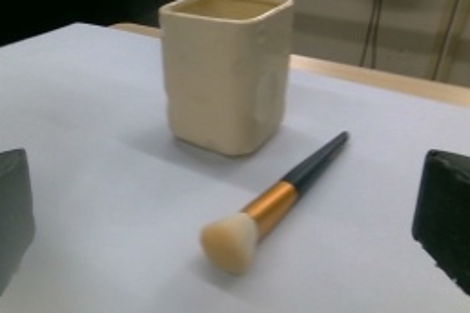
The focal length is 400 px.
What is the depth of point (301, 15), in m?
1.506
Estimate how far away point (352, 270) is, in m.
0.213
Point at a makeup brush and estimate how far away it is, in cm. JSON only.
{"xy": [232, 237], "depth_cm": 20.3}
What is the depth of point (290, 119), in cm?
35.8
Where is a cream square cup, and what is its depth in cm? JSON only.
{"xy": [226, 28], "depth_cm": 25.3}
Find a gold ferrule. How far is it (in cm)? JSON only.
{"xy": [268, 206], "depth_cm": 23.5}
